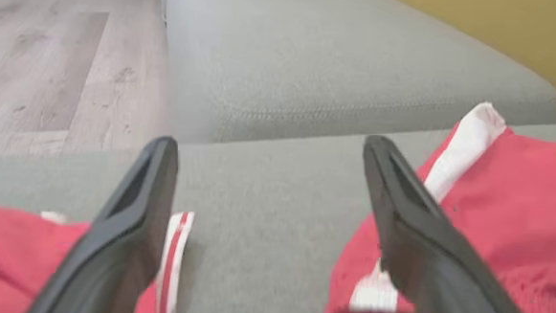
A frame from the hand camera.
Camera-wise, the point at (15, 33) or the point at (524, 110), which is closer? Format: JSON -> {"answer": "point at (524, 110)"}
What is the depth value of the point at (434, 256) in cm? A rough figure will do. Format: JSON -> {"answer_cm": 8}
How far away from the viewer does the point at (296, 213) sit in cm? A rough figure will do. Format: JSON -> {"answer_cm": 32}
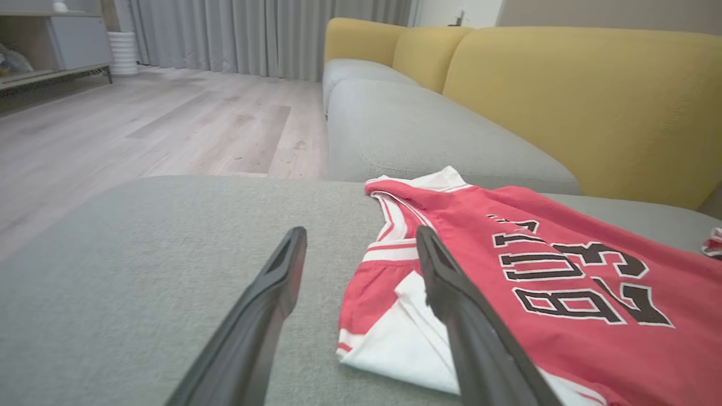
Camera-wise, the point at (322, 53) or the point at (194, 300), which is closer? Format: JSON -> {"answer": "point at (194, 300)"}
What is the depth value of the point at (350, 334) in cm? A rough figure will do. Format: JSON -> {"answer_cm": 17}
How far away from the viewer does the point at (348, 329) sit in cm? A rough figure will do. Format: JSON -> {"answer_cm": 18}
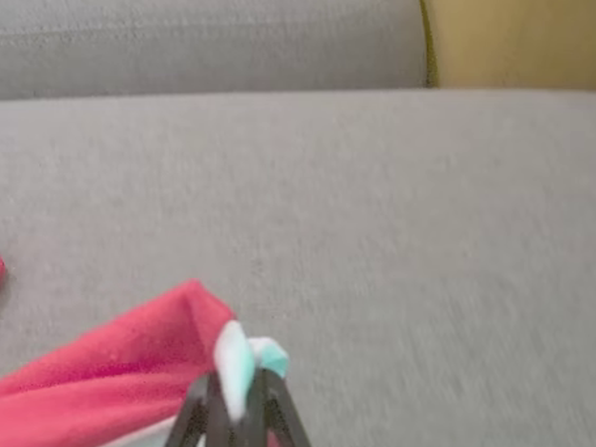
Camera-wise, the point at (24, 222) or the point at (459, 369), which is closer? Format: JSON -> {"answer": "point at (459, 369)"}
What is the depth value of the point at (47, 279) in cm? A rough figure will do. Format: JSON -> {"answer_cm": 27}
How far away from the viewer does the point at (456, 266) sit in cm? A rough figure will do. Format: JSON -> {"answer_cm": 29}
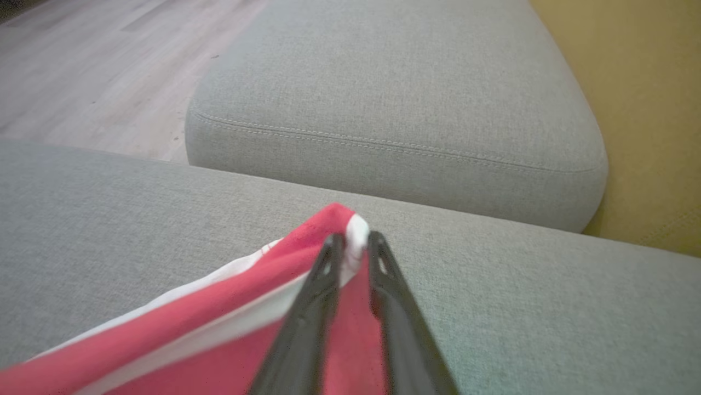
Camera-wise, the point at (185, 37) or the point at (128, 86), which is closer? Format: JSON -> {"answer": "point at (128, 86)"}
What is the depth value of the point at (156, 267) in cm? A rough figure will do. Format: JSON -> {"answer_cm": 17}
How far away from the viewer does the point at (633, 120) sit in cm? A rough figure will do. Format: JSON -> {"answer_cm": 33}
